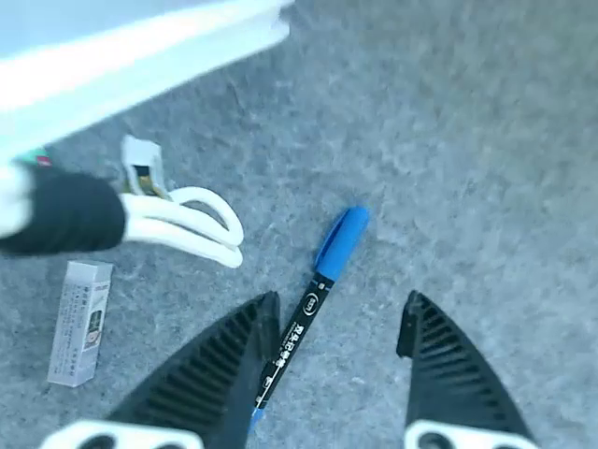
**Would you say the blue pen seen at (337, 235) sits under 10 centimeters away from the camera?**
no

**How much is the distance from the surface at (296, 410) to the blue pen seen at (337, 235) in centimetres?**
They're about 9.5 centimeters apart.

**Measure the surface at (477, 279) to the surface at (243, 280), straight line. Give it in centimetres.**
About 12.5 centimeters, straight-line.

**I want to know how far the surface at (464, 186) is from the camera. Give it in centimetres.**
I'd say 22.8 centimeters.

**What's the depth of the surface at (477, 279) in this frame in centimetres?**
About 22.6 centimeters from the camera.

